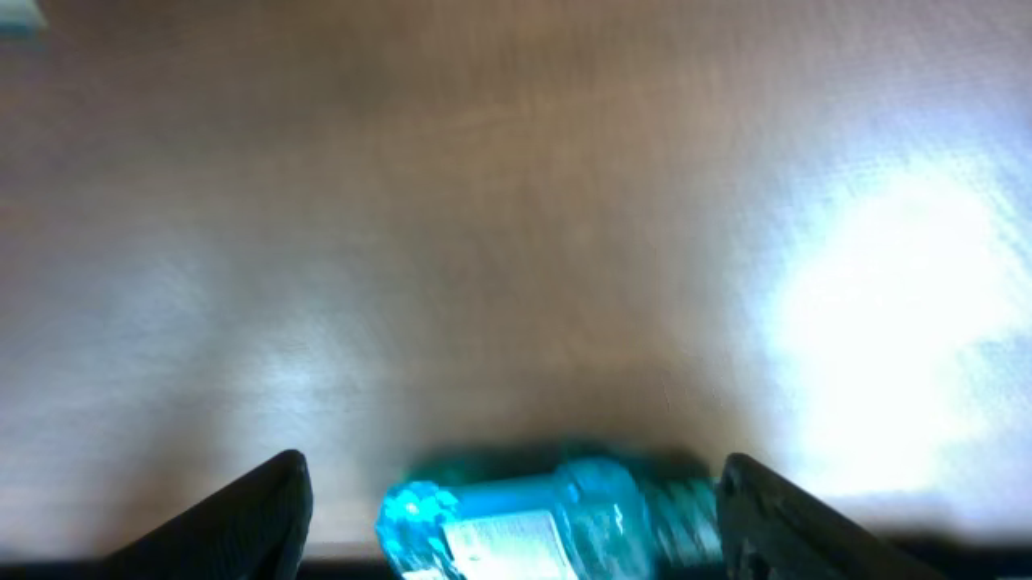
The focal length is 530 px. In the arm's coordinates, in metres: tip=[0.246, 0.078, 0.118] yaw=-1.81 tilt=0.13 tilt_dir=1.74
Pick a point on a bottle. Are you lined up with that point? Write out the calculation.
Bottle: at (586, 522)
Going straight down, the gripper lands at: (551, 230)
Error right in the picture ≈ 0.022 m
Error up in the picture ≈ -0.122 m
Picture right, in the arm's axes = (cos(yaw), sin(yaw)) = (cos(-1.81), sin(-1.81)) = (-0.237, -0.972)
Picture up, in the arm's axes = (-sin(yaw), cos(yaw)) = (0.972, -0.237)
Move = error right · picture right + error up · picture up = 0.022 · (-0.237, -0.972) + (-0.122) · (0.972, -0.237) = (-0.124, 0.008) m
New position = tip + move = (0.246, 0.078) + (-0.124, 0.008) = (0.122, 0.086) m
Length of the move = √((-0.124)² + 0.008²) = 0.124 m
Lined up (within 0.02 m)? 0.124 ≥ 0.02, so no
